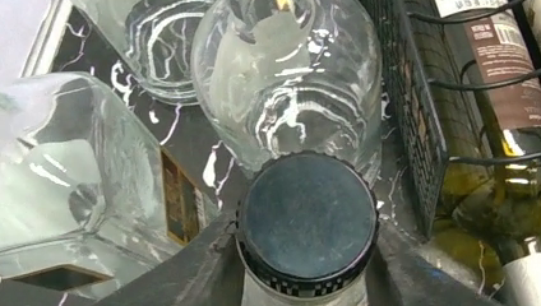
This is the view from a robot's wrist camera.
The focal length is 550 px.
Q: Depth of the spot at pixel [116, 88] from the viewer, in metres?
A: Somewhere near 0.442 m.
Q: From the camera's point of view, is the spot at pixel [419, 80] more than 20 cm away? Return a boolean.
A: True
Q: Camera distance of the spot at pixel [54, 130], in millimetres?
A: It's about 184 mm away.
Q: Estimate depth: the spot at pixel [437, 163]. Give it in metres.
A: I'd say 0.248 m.
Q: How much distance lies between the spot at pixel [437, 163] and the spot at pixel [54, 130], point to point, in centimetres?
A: Roughly 16.0 cm in a straight line.
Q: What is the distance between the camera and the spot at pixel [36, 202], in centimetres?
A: Somewhere near 18.3 cm.
